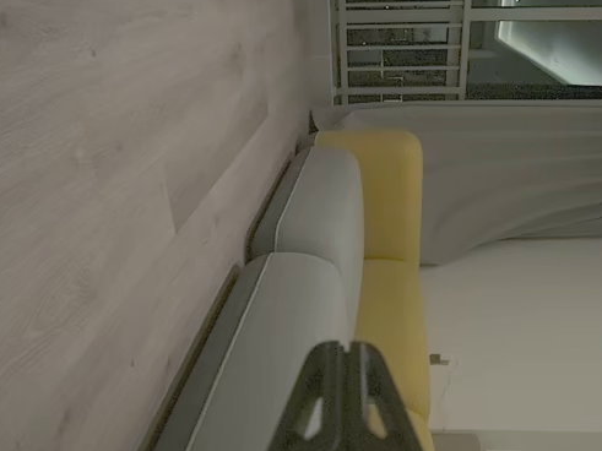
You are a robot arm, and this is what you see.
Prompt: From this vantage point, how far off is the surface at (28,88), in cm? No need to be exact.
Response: Roughly 90 centimetres

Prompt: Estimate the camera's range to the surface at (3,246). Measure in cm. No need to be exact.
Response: Roughly 83 centimetres

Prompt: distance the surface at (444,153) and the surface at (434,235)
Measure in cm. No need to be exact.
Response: Roughly 55 centimetres

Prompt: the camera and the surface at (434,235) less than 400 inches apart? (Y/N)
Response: Y

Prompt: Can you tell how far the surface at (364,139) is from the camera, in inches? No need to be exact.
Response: Roughly 127 inches

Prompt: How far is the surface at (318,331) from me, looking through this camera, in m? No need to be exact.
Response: Roughly 1.57 metres

